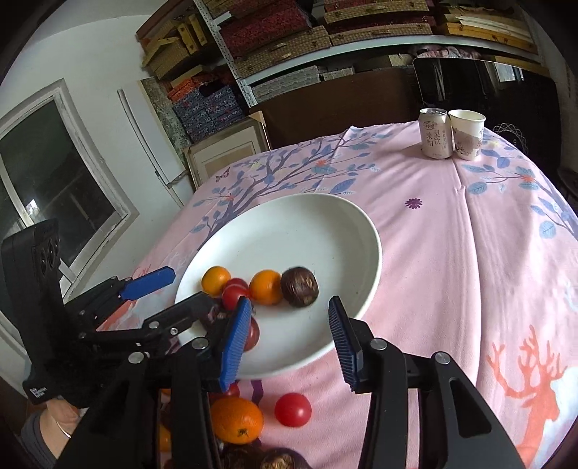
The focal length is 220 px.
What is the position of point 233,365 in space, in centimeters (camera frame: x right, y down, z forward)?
(-2.3, 4.7, 7.7)

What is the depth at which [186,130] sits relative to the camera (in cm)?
139.4

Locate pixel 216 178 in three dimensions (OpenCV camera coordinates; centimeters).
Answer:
(-24.5, -22.2, 67.9)

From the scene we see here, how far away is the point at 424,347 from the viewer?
0.482 feet

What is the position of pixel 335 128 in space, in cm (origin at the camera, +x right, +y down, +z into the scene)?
(23.6, -62.7, 105.3)

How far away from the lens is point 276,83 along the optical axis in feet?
3.326

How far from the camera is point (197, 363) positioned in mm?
65

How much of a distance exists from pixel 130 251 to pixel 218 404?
1.321 m

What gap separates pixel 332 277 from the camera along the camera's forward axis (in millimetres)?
233

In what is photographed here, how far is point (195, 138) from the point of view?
1429 millimetres

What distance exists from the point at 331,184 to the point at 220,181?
39.9 cm

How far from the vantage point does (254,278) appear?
0.743 feet

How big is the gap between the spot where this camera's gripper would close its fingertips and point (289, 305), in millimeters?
103

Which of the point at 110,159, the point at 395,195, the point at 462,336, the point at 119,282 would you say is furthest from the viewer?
the point at 110,159

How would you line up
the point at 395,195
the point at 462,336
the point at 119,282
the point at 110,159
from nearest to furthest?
the point at 462,336, the point at 119,282, the point at 395,195, the point at 110,159

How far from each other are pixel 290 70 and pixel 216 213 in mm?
1058

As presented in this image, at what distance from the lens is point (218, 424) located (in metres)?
0.124

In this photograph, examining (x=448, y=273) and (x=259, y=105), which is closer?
(x=448, y=273)

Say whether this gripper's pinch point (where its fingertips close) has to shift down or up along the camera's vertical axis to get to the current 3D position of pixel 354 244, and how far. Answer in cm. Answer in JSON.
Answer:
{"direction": "up", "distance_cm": 3.9}

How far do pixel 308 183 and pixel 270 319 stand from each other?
288mm

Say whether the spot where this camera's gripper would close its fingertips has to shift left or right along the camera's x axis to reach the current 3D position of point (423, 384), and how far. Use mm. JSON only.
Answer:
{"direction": "right", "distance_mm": 48}

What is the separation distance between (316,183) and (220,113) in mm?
1252

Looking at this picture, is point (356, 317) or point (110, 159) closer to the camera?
point (356, 317)

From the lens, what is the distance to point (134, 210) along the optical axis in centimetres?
115.4

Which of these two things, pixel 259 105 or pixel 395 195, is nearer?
pixel 395 195

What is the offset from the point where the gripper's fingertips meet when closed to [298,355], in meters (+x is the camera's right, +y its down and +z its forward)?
(0.005, 0.055, 0.041)

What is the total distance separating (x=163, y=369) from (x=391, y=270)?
21.9cm
